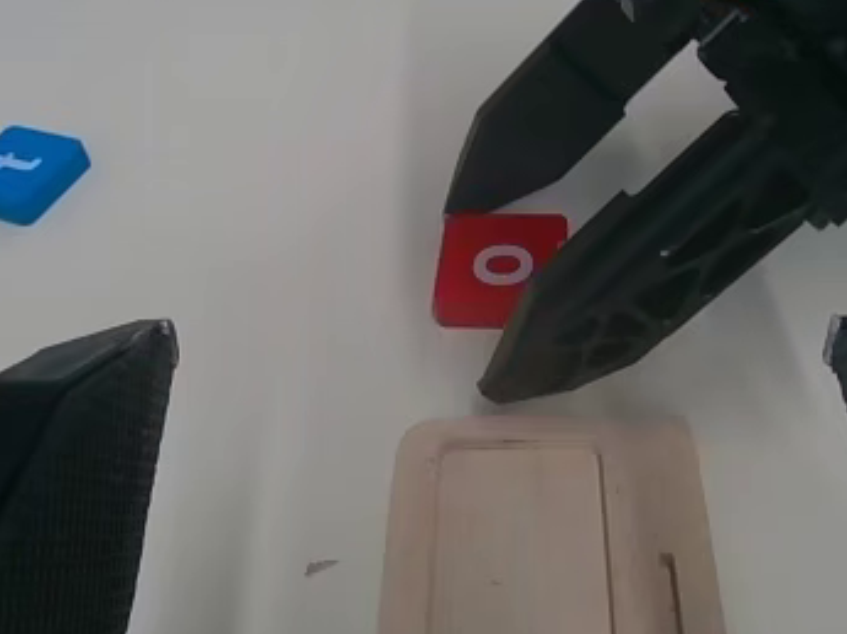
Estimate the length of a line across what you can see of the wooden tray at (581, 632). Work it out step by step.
Physical size: about 6.7 cm
Endpoints: (379, 632), (723, 632)
Size in pixels = 723 - 379 = 344 px
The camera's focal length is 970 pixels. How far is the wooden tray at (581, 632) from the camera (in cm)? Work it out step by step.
Distance = focal length * physical size / size in pixels = 970 * 6.7 / 344 = 18.9 cm
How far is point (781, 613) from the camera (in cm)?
18.7
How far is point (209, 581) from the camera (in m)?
0.206
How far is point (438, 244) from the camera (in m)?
0.274
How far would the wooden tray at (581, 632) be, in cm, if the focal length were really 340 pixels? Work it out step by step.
Distance = focal length * physical size / size in pixels = 340 * 6.7 / 344 = 6.6 cm
